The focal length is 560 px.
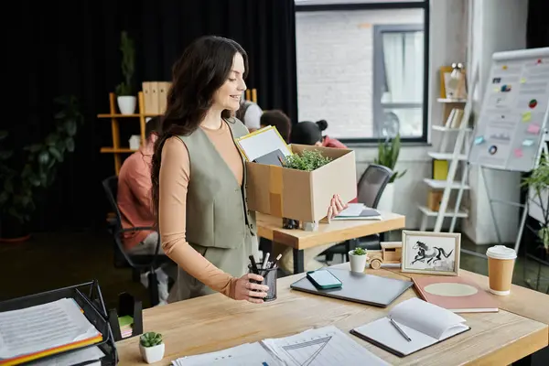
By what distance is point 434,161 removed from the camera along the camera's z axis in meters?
5.33

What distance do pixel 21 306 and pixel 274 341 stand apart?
57 centimetres

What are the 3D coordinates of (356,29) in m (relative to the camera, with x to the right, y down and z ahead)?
(0.82, -1.54, 5.58)

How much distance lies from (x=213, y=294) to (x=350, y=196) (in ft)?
1.66

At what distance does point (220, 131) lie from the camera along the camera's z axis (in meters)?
1.72

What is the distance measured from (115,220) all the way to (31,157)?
249 centimetres

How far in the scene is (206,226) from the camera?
1664 millimetres

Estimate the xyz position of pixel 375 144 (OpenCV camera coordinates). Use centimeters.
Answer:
(101, -39, 556)

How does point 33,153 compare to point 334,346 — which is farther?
point 33,153

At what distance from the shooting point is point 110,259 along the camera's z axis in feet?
15.9

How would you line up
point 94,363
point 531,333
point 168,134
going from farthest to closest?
point 168,134
point 531,333
point 94,363

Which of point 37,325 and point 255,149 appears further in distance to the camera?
point 255,149

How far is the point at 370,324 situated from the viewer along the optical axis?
4.51 ft

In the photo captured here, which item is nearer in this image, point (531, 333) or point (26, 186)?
point (531, 333)

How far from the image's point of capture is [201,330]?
1.39 metres

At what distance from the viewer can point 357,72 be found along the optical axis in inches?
222

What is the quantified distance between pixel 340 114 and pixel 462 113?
126 cm

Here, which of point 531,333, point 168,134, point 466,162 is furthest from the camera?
point 466,162

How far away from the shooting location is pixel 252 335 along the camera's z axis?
1.36 metres

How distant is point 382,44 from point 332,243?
334 centimetres

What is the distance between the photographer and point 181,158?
1567 mm

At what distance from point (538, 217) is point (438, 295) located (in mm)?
3091

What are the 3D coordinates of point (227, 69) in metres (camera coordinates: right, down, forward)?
(-0.13, -0.32, 1.58)
